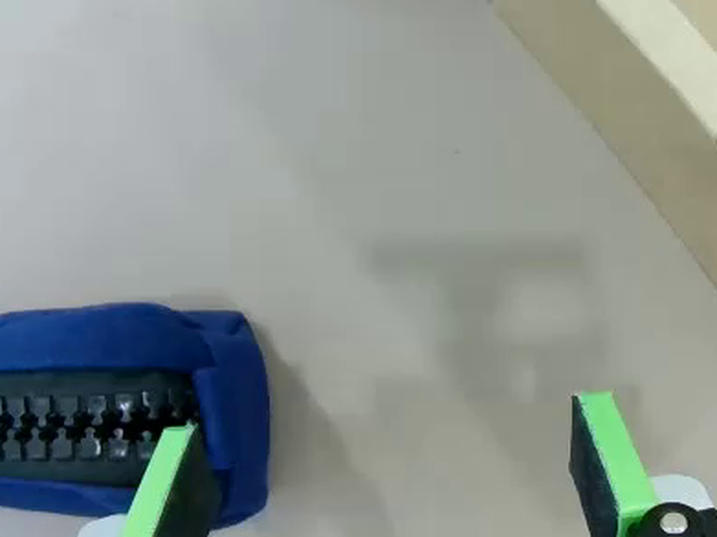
Operator: How much more distant from the viewpoint is the point at [450, 107] than the point at [615, 123]? Use a full sentence.
Robot: Taking the point at [615, 123] as the reference, the point at [450, 107] is farther away by 3.5cm.
Operator: I'm trying to figure out if the point at [68, 277] or the soft navy fabric pouch at [30, 413] is closer to the camera. Which? Use a full sentence.
Robot: Comparing the point at [68, 277] and the soft navy fabric pouch at [30, 413], the smaller distance from the camera belongs to the soft navy fabric pouch at [30, 413].
Operator: From the camera, how far is the matte tan table at [250, 118]? Use a full sentence.
Robot: The depth of the matte tan table at [250, 118] is 26.5cm.
